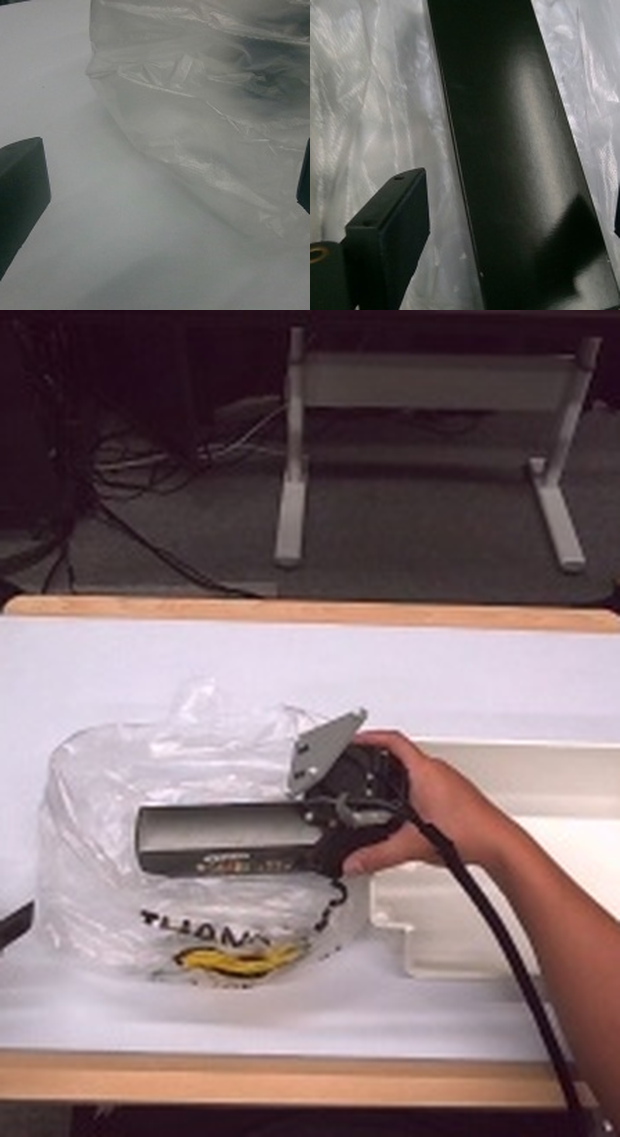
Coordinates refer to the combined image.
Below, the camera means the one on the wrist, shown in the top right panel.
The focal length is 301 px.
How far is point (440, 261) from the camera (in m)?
0.133
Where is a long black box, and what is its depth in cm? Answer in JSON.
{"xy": [516, 159], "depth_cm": 11.6}
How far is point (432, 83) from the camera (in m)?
0.165
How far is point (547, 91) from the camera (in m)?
0.127
